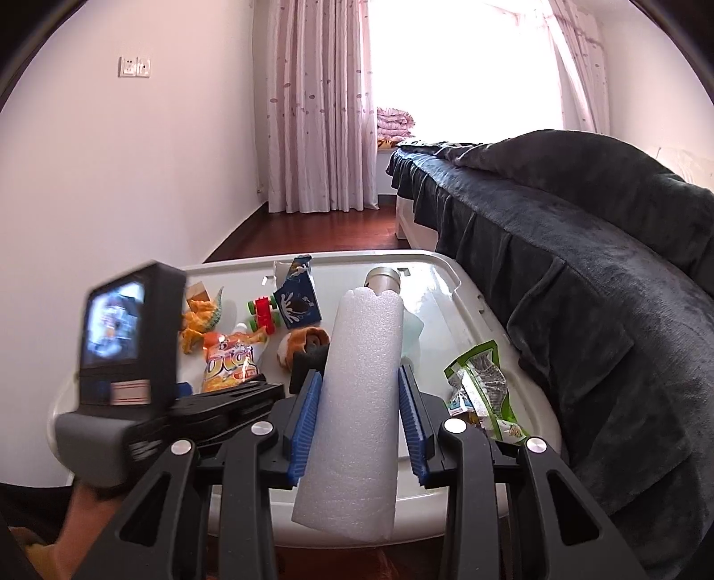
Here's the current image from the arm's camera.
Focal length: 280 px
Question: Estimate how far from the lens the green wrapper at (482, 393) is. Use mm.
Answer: 200 millimeters

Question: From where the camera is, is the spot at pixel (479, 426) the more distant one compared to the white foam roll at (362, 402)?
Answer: Yes

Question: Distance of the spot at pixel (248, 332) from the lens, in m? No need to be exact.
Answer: 0.33 meters

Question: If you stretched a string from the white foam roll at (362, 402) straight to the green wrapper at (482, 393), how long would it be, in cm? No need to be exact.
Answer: 14 centimeters

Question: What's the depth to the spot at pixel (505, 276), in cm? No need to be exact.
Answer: 33 centimeters

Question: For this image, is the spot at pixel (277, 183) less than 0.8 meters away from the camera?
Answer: No

